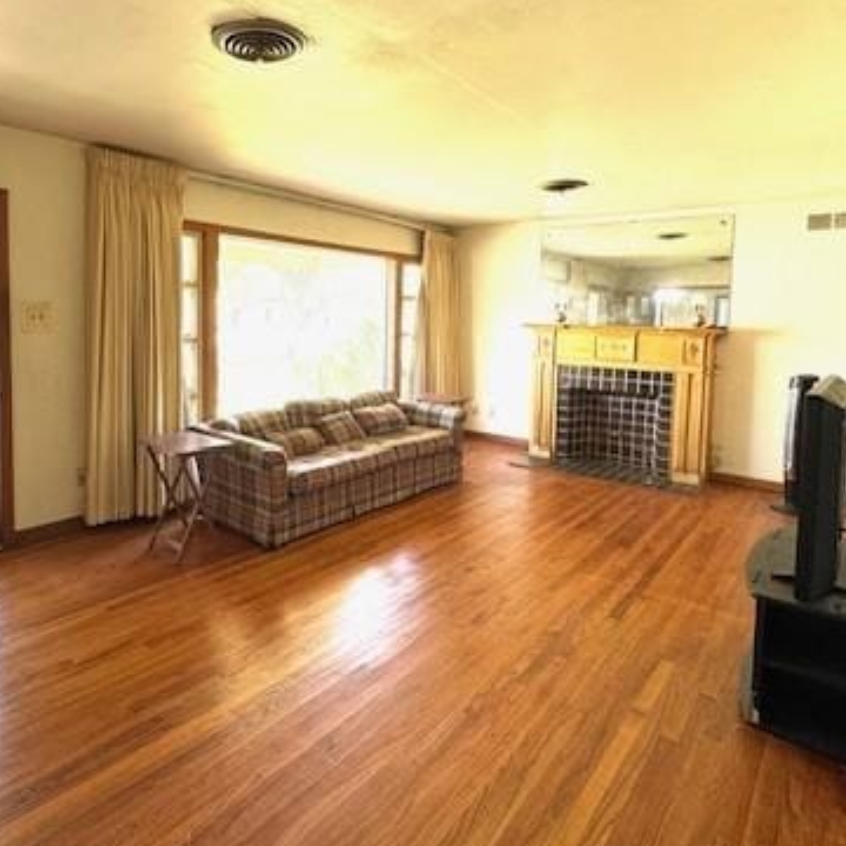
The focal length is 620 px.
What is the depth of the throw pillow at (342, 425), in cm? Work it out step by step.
Opposite edges: (320, 433), (358, 424)
Real size: about 30.2 cm
Size in the image = sqrt((358 - 320)^2 + (433 - 424)^2) = 39 px
Distance from the camera = focal length * real size / size in the image = 620 * 30.2 / 39 = 480.1 cm
